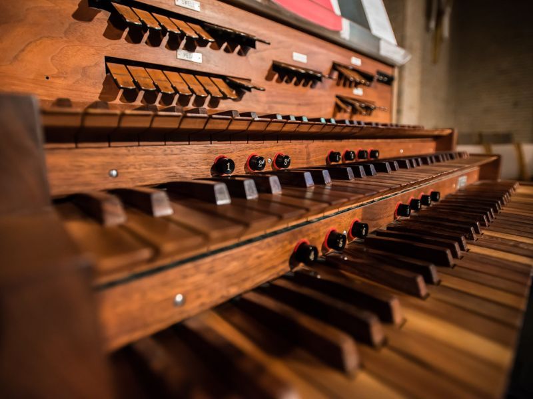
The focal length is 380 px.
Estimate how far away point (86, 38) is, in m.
0.569
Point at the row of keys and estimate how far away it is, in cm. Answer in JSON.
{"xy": [194, 124], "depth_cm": 49.4}
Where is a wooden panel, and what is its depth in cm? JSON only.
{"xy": [190, 161], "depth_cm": 55.1}
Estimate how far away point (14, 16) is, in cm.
50.4
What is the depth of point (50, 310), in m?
0.251
